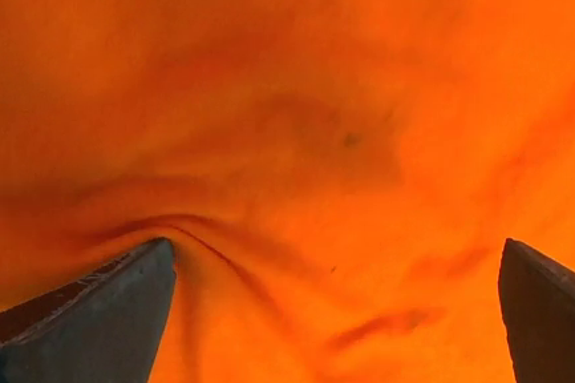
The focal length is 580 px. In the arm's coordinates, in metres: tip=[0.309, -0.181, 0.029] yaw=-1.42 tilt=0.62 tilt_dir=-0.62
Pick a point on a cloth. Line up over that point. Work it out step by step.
Cloth: at (336, 125)
Going straight down, the gripper lands at: (301, 216)
Offset right in the picture: about 0.010 m
Offset up in the picture: about 0.027 m
Picture right, in the arm's axes = (cos(yaw), sin(yaw)) = (cos(-1.42), sin(-1.42)) = (0.150, -0.989)
Picture up, in the arm's axes = (-sin(yaw), cos(yaw)) = (0.989, 0.150)
Move = offset right * picture right + offset up * picture up = 0.010 * (0.150, -0.989) + 0.027 * (0.989, 0.150) = (0.028, -0.006) m
Goal = tip + move = (0.309, -0.181) + (0.028, -0.006) = (0.337, -0.187) m
Distance to move = sqrt(0.028^2 + (-0.006)^2) = 0.029 m
Already lined up (within 0.02 m)? 0.029 >= 0.02, so no
